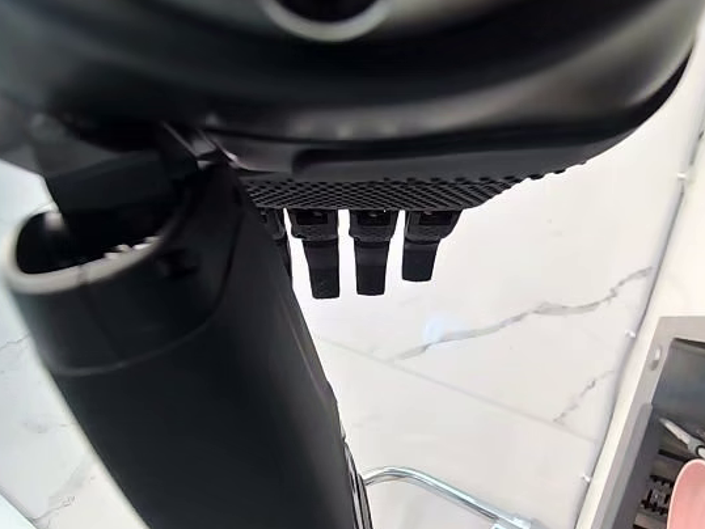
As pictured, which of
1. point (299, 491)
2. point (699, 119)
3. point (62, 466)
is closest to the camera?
point (299, 491)

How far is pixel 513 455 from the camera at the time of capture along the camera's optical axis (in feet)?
1.974

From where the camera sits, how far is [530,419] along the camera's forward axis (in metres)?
0.594

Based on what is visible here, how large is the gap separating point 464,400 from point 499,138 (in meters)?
0.634

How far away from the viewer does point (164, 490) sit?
2.40 inches

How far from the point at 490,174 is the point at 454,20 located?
3.8cm

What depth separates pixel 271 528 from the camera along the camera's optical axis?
7.0 cm

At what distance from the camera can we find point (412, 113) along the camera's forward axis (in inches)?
2.38

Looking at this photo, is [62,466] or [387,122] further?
[62,466]

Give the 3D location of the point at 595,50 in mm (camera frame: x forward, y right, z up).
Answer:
(53, 32, 29)

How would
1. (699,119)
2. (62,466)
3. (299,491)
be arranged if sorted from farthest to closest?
(62,466) → (699,119) → (299,491)

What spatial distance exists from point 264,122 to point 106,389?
0.043m

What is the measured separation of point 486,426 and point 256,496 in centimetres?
63.4

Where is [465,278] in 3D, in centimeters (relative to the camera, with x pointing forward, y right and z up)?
(64.0, 18.3, -2.3)

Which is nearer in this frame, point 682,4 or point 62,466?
point 682,4

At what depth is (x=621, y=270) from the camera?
551 mm

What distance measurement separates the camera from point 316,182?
0.083 metres

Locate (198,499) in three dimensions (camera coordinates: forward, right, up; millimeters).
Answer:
(63, -24, -37)

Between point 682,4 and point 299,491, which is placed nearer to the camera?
point 682,4

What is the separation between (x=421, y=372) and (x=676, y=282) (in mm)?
378

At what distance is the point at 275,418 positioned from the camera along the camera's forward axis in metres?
0.062

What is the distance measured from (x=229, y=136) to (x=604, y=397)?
0.652 m

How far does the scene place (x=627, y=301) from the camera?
54.7cm
